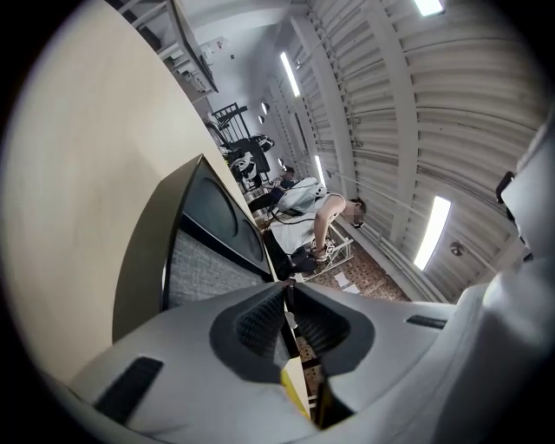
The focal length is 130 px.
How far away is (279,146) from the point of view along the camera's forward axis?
4.86 meters

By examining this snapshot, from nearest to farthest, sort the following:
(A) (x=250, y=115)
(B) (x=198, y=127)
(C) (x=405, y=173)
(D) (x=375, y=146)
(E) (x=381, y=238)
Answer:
1. (B) (x=198, y=127)
2. (C) (x=405, y=173)
3. (D) (x=375, y=146)
4. (E) (x=381, y=238)
5. (A) (x=250, y=115)

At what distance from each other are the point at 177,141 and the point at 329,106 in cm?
305.8

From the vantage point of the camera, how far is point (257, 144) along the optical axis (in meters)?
1.37

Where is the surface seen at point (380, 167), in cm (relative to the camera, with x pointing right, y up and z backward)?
(182.5, 96.5, -217.0)

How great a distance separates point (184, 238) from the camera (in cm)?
9.0

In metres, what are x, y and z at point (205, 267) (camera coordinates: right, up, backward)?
(-0.074, -0.046, -0.102)

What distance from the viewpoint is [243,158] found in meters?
1.15

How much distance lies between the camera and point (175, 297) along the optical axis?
0.205 ft

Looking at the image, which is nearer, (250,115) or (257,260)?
(257,260)

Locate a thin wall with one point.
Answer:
[286,298]

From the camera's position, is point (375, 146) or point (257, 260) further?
point (375, 146)

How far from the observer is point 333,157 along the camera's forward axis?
3.62 m

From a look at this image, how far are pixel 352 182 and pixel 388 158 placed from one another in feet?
4.23

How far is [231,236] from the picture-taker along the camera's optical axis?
0.15 metres

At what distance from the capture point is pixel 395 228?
2087 mm

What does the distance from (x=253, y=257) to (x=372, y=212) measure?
3641 mm

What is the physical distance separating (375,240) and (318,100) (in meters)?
3.88
